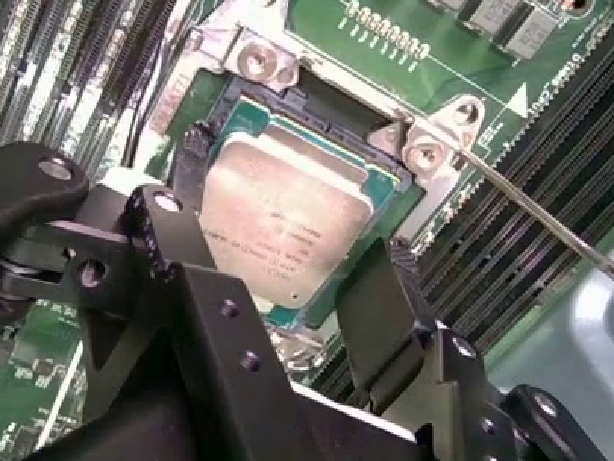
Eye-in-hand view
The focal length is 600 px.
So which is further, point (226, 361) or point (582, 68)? Point (582, 68).
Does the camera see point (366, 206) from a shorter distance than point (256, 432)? No.
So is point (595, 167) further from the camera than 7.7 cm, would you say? Yes.
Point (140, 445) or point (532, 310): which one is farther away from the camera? Point (532, 310).
